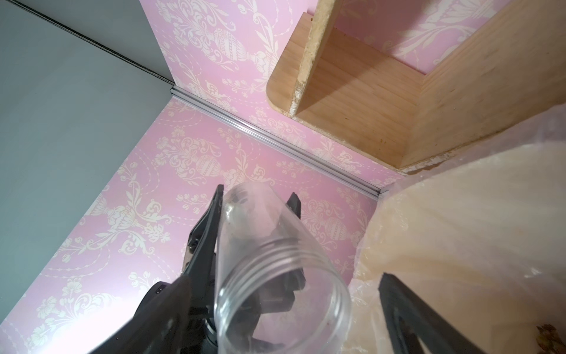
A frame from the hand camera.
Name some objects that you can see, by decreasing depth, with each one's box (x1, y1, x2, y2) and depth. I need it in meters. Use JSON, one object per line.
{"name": "translucent plastic bag", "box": [342, 105, 566, 354], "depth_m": 0.219}
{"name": "wooden shelf", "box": [266, 0, 566, 173], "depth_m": 0.214}

